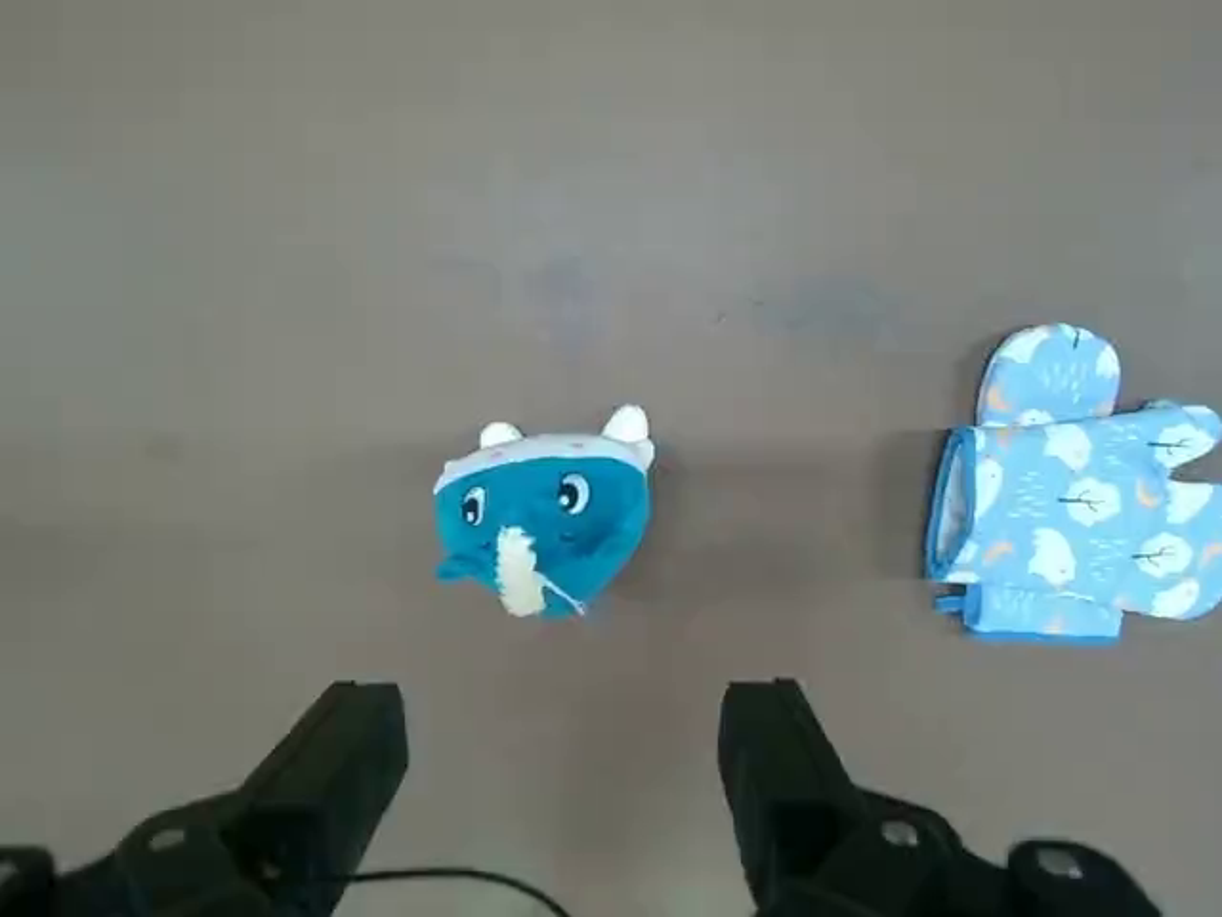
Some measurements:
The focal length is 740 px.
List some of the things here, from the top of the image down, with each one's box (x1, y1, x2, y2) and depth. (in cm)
blue oven mitt: [936, 323, 1121, 640], 57.3 cm
blue oven mitt: [926, 401, 1222, 640], 57.0 cm
blue plush toy: [433, 405, 655, 617], 43.3 cm

